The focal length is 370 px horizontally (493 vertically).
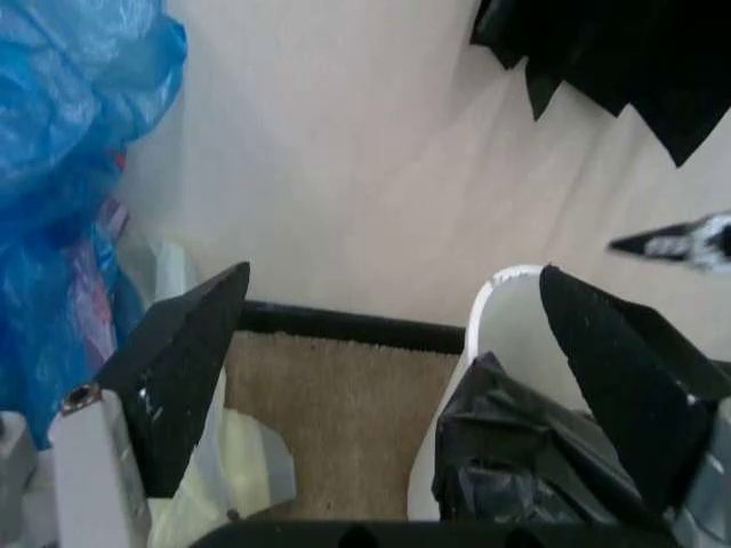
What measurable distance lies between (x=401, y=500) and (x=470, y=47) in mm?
454

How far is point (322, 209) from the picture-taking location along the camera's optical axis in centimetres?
50.1

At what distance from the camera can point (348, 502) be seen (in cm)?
51.5

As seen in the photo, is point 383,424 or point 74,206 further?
point 383,424

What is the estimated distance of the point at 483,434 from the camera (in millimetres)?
264

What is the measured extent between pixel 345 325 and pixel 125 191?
0.351 metres

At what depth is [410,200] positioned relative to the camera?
50.3 centimetres

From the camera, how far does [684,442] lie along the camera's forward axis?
0.074m

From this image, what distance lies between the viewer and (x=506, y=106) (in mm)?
436

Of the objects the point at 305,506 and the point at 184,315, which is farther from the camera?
the point at 305,506

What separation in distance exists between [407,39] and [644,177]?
375mm

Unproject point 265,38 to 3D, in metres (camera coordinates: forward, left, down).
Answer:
(0.375, 0.100, -0.181)

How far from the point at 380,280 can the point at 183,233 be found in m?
0.291

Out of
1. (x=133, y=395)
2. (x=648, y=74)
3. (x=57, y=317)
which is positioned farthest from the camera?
(x=648, y=74)

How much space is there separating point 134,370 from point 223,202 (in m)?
0.439

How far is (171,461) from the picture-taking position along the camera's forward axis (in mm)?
82

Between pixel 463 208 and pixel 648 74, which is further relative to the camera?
pixel 463 208

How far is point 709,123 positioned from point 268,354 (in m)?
0.581

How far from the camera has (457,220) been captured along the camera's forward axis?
0.530m

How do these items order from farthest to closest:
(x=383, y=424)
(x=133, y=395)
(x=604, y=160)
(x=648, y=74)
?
(x=383, y=424) → (x=604, y=160) → (x=648, y=74) → (x=133, y=395)

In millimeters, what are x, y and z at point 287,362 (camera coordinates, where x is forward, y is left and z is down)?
(606, 125, 107)

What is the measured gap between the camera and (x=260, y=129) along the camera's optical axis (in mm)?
431

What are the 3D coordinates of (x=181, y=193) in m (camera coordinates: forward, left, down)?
(0.472, 0.234, -0.078)
